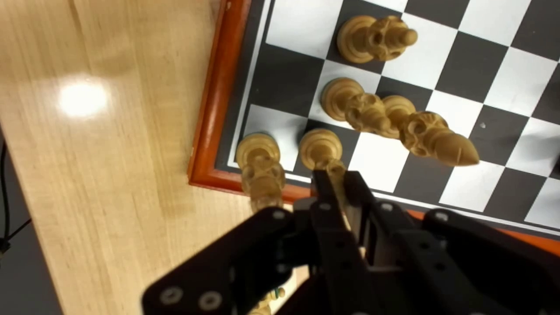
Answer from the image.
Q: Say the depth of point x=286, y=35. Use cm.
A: 20.0
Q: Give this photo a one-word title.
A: Chess
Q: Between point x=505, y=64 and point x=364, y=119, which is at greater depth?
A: point x=505, y=64
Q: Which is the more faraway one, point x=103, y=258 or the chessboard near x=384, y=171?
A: point x=103, y=258
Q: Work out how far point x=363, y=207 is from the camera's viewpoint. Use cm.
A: 13.6
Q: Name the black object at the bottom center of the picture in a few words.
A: A black robotic gripper
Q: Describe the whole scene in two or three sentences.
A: A black robotic gripper reaches in from the bottom of the view toward tan chess pieces standing near the corner of a black and white checkered board. The board has a reddish-brown border and rests on a light wooden surface with a bright reflection on it. A dark cable is partly visible at the left edge.
